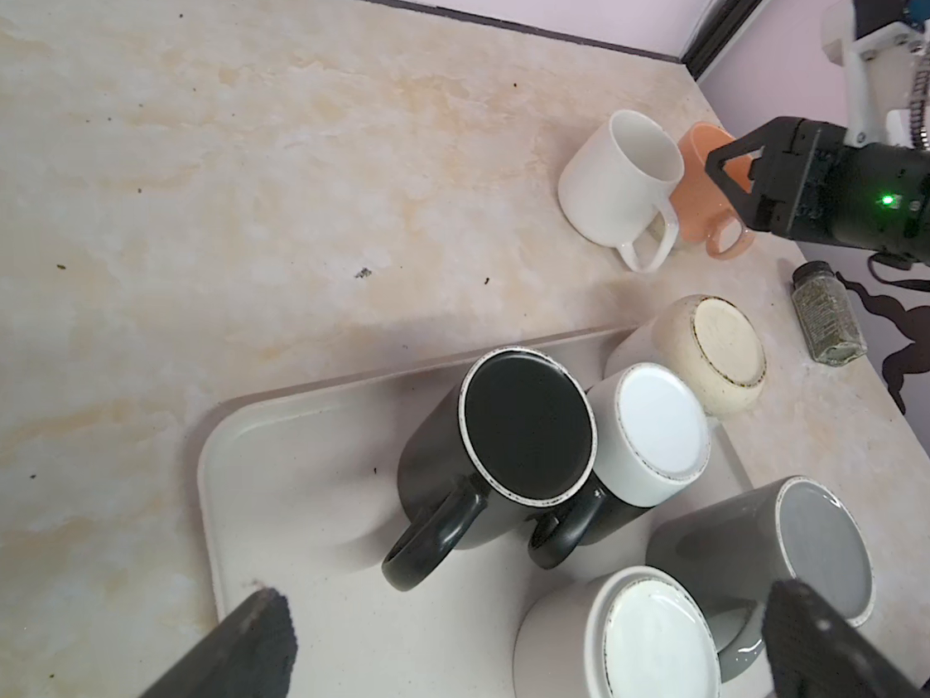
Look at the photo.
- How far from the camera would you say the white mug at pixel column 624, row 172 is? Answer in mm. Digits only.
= 467
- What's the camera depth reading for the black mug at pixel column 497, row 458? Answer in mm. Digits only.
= 265
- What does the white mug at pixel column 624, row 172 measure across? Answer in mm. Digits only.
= 104
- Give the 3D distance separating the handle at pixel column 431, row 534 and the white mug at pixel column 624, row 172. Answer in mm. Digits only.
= 321
